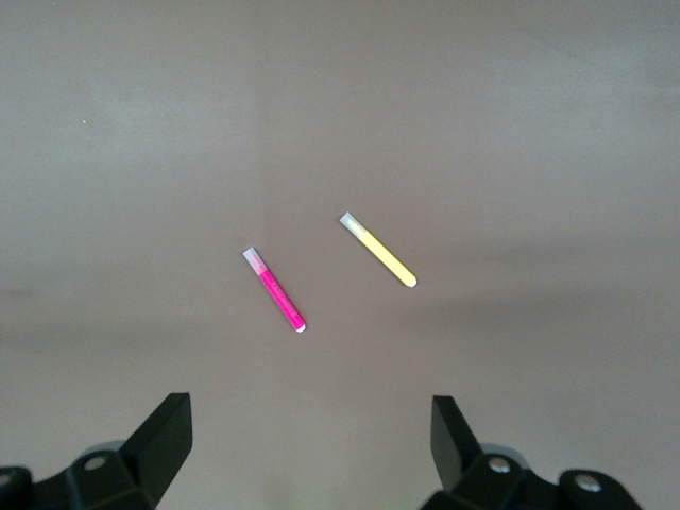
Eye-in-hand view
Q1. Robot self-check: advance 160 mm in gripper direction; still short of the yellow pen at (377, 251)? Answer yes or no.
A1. Yes

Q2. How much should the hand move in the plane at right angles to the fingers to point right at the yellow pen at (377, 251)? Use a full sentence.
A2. Relative to where the gripper currently aims, the yellow pen at (377, 251) lies 60 mm to the right and 23 mm up.

